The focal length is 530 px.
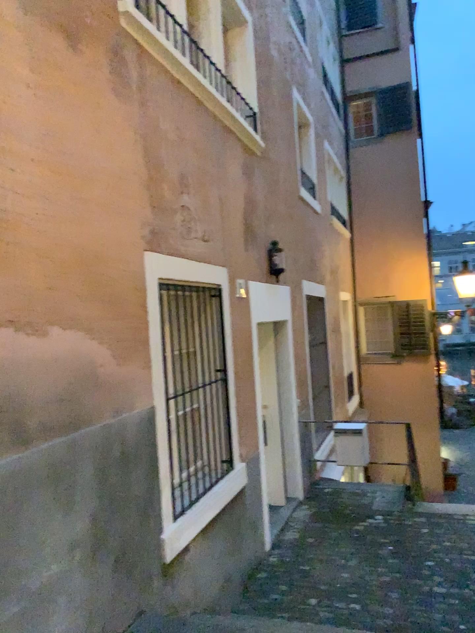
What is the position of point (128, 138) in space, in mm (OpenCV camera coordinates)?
(-581, -923, 2834)

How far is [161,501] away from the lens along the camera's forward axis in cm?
289

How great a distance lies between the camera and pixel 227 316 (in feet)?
13.5

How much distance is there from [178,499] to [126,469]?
75 cm

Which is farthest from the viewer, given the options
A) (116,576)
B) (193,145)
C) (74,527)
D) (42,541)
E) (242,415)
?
(242,415)

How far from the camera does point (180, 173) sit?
3.44m

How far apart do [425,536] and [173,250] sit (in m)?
3.56

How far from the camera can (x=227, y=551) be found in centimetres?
374

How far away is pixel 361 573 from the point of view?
4.13 metres

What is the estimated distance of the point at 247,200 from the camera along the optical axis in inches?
188

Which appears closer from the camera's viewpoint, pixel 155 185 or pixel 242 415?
pixel 155 185

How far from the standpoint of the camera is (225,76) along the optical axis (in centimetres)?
486

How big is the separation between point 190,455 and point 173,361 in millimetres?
621

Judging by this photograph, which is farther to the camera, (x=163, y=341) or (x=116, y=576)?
(x=163, y=341)

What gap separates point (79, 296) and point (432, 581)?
3.45 metres

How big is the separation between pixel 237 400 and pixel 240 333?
547 millimetres

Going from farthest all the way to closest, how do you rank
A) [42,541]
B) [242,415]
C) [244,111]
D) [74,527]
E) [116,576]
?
[244,111] > [242,415] > [116,576] > [74,527] > [42,541]

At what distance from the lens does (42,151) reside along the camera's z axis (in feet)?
7.06

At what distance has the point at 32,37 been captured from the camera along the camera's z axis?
2146 mm

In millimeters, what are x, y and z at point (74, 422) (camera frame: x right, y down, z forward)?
(-690, 482, 2236)

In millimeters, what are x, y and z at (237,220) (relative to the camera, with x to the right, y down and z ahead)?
(9, -761, 4465)

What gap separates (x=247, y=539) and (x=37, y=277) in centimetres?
302
